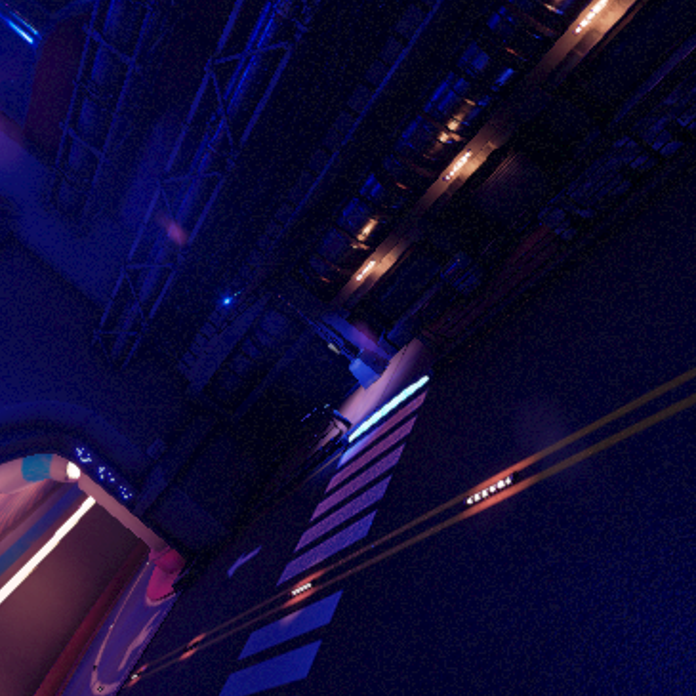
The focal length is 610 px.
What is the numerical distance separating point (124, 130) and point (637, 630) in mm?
25712

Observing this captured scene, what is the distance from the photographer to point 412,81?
54.4ft

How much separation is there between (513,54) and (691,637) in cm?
1416

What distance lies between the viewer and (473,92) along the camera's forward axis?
16.8 m

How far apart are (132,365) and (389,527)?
65.8 feet

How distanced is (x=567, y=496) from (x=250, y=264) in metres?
16.8

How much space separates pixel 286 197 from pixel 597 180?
1019 cm

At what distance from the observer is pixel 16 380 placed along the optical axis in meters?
25.7

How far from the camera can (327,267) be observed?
73.1 feet

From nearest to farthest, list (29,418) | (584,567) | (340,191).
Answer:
1. (584,567)
2. (340,191)
3. (29,418)

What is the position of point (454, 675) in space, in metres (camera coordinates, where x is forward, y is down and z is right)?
(8.19, 3.89, 1.19)

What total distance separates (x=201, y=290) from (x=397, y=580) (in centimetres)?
1674

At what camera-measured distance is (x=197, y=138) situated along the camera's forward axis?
25.4 meters

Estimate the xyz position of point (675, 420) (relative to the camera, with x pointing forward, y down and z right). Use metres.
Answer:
(7.94, 0.76, 3.72)

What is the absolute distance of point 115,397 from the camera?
91.7 ft

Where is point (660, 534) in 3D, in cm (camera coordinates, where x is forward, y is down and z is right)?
(696, 180, 305)

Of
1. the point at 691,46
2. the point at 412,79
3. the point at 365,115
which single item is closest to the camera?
the point at 365,115

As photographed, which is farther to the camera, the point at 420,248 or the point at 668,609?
the point at 420,248

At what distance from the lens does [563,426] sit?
10.0 metres

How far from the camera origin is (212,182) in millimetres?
20081

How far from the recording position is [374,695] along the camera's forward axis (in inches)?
370

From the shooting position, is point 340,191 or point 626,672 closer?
point 626,672
